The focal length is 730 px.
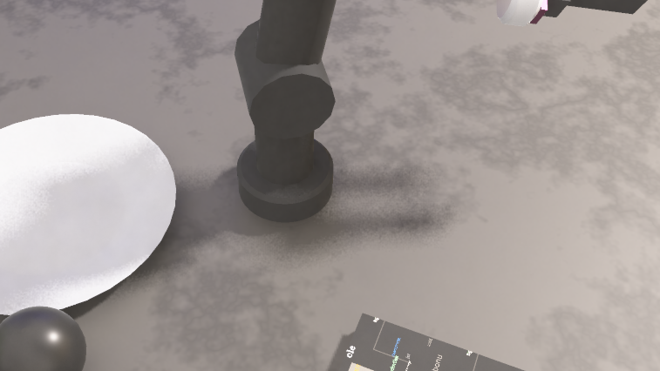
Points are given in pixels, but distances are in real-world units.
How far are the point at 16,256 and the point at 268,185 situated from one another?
23.2 centimetres

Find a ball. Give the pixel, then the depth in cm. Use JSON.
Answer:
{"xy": [36, 354], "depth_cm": 51.0}

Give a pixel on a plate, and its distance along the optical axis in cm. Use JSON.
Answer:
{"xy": [45, 213], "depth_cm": 66.7}

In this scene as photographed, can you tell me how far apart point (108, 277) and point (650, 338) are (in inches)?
17.94

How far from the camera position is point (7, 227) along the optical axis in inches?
25.79

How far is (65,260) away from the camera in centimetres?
63.4

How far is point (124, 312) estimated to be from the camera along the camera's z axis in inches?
23.92

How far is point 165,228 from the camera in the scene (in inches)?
25.16

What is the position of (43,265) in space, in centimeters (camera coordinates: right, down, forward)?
(-25.1, 7.0, 63.0)

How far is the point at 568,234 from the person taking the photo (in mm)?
677

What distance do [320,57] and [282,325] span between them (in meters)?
0.222

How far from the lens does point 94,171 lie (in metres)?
0.703

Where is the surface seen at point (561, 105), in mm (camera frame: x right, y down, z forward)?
(249, -86, 790)

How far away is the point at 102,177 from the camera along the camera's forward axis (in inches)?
27.48

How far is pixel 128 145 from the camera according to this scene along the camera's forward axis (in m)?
0.710

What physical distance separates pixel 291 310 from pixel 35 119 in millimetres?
331
